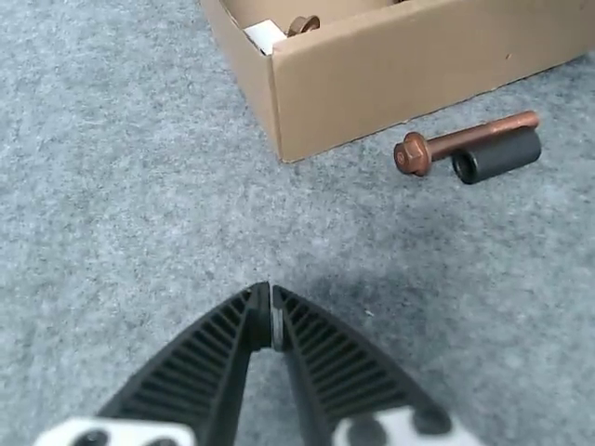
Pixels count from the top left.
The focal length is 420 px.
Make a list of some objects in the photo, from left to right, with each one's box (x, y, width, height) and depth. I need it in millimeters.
1. cardboard box: [200, 0, 395, 162], 170 mm
2. white paper piece: [244, 20, 43, 36], 243 mm
3. copper flange bolt: [286, 16, 35, 21], 222 mm
4. copper flange bolt: [394, 111, 145, 66], 188 mm
5. black cylindrical tube: [452, 127, 90, 57], 186 mm

